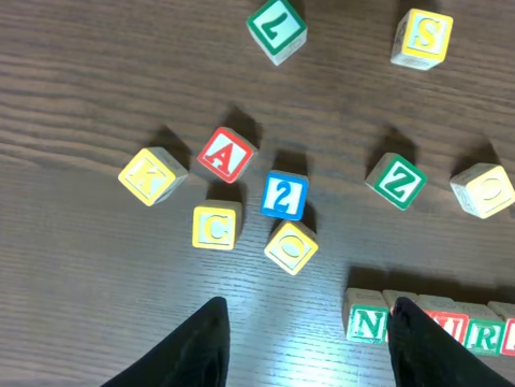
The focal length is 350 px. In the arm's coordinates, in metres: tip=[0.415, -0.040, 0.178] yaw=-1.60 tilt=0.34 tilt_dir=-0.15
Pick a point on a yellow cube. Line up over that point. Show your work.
Yellow cube: pixel (293, 246)
Where the gripper would land: (295, 216)
Gap right in the image ≈ -0.001 m
Gap up in the image ≈ -0.022 m
Image right, in the arm's axes = (cos(yaw), sin(yaw)) = (cos(-1.60), sin(-1.60)) = (-0.029, -1.000)
Image up, in the arm's axes = (-sin(yaw), cos(yaw)) = (1.000, -0.029)
Move = gap right × image right + gap up × image up = -0.001 × (-0.029, -1.000) + (-0.022) × (1.000, -0.029) = (-0.022, 0.002) m
Target = tip + move = (0.415, -0.040) + (-0.022, 0.002) = (0.393, -0.038) m
Distance to move = √((-0.022)² + 0.002²) = 0.022 m
Lined up to begin with (within 0.02 m)? 0.022 ≥ 0.02, so no
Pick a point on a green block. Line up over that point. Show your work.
Green block: pixel (397, 181)
Where the gripper would land: (295, 216)
Gap right in the image ≈ 0.071 m
Gap up in the image ≈ 0.026 m
Image right, in the arm's axes = (cos(yaw), sin(yaw)) = (cos(-1.60), sin(-1.60)) = (-0.029, -1.000)
Image up, in the arm's axes = (-sin(yaw), cos(yaw)) = (1.000, -0.029)
Move = gap right × image right + gap up × image up = 0.071 × (-0.029, -1.000) + 0.026 × (1.000, -0.029) = (0.024, -0.072) m
Target = tip + move = (0.415, -0.040) + (0.024, -0.072) = (0.439, -0.112) m
Distance to move = √(0.024² + (-0.072)²) = 0.076 m
Lined up to begin with (within 0.02 m)? 0.076 ≥ 0.02, so no
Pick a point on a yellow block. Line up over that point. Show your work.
Yellow block: pixel (214, 229)
Where the gripper would land: (295, 216)
Gap right in the image ≈ -0.058 m
Gap up in the image ≈ -0.010 m
Image right, in the arm's axes = (cos(yaw), sin(yaw)) = (cos(-1.60), sin(-1.60)) = (-0.029, -1.000)
Image up, in the arm's axes = (-sin(yaw), cos(yaw)) = (1.000, -0.029)
Move = gap right × image right + gap up × image up = -0.058 × (-0.029, -1.000) + (-0.010) × (1.000, -0.029) = (-0.008, 0.058) m
Target = tip + move = (0.415, -0.040) + (-0.008, 0.058) = (0.407, 0.018) m
Distance to move = √((-0.008)² + 0.058²) = 0.059 m
Lined up to begin with (within 0.02 m)? 0.059 ≥ 0.02, so no
